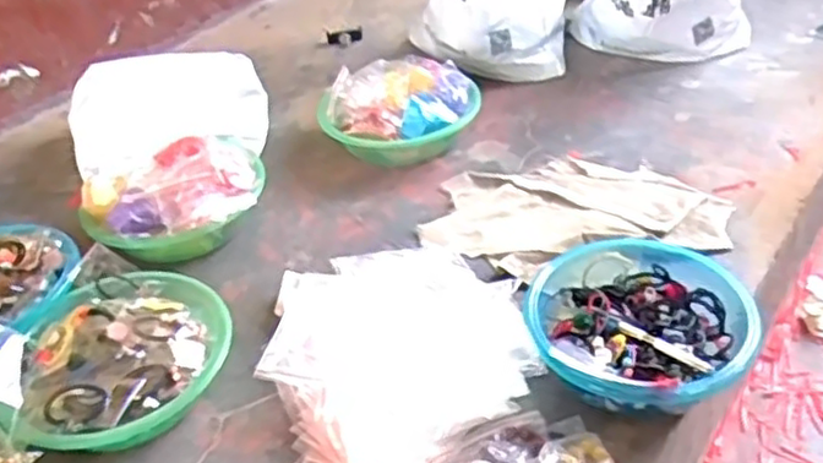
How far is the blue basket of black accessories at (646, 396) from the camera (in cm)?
83.3
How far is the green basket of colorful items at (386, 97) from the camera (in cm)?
122.5
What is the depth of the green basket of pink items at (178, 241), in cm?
107.4
